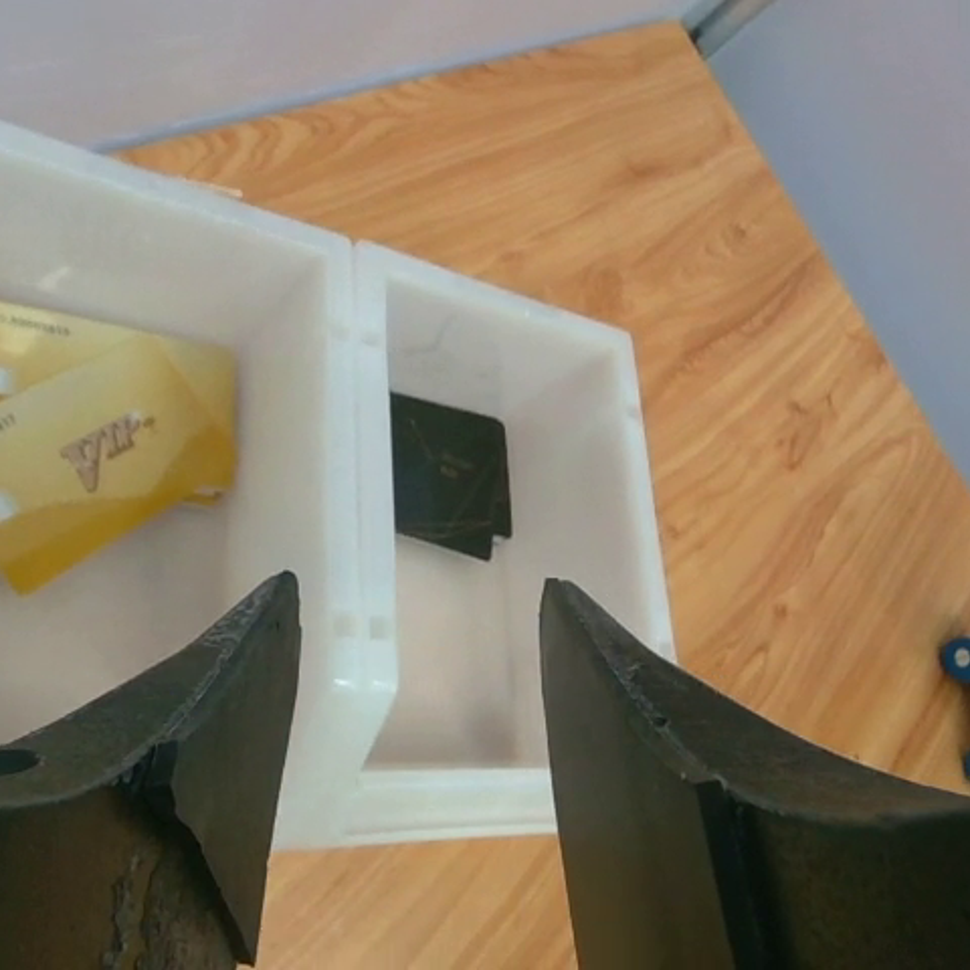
(1) Wiping the photo from its right edge toward its left edge, which gets reached sooner, the black VIP card located at x=451, y=443 or the gold credit card located at x=57, y=465?
Solution: the black VIP card
(2) Is the gold credit card located at x=57, y=465's pixel column index in the image lower than the black VIP card located at x=451, y=443's?
Solution: yes
